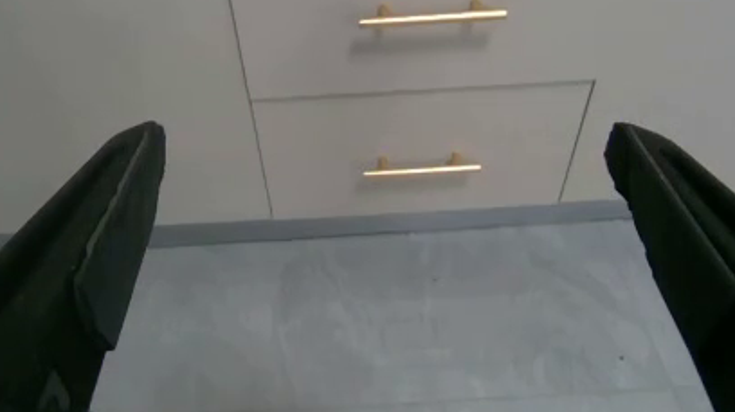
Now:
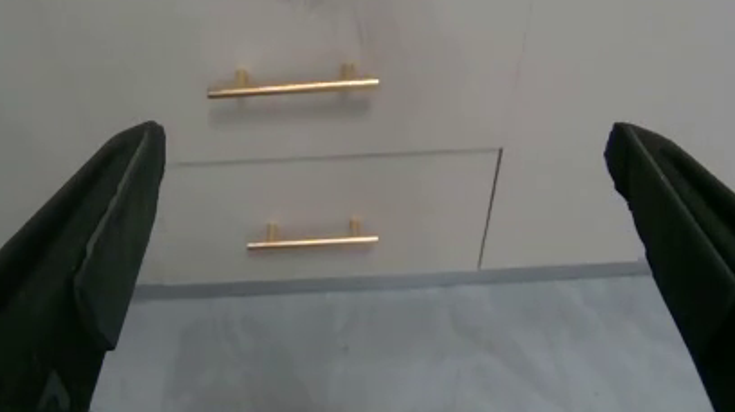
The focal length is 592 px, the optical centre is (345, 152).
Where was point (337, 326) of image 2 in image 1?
[427, 260]
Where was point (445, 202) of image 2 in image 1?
[534, 138]
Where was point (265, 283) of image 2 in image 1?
[357, 223]
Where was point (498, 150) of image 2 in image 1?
[591, 82]
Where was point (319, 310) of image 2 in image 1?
[408, 247]
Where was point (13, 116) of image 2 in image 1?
[173, 48]
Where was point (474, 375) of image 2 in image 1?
[556, 298]
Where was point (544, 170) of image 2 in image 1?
[625, 106]
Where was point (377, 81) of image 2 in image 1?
[504, 13]
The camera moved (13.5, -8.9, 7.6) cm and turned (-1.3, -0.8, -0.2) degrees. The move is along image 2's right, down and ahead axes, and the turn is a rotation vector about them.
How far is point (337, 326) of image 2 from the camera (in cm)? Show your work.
Match in image 1: (427, 260)
Lens distortion: small
With the camera's turn undone = (427, 260) rotated by (1.3, 0.8, 0.2) degrees = (435, 247)
Shift in x = 435 - 337 = 98 px
Pixels from centre = 435 - 345 = 90 px
Depth = (focal length * move right - pixels from centre * move ahead) / shift = (592 * 13.5 - 90 * 7.6) / 98 = (7992 - 684) / 98 = 7308 / 98 = 74.6 cm
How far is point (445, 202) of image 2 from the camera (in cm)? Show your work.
Match in image 1: (534, 138)
Lens distortion: small
With the camera's turn undone = (534, 138) rotated by (1.3, 0.8, 0.2) degrees = (543, 125)
Shift in x = 543 - 445 = 98 px
Pixels from centre = 543 - 345 = 198 px
Depth = (focal length * move right - pixels from centre * move ahead) / shift = (592 * 13.5 - 198 * 7.6) / 98 = (7992 - 1504.8) / 98 = 6487.2 / 98 = 66.2 cm
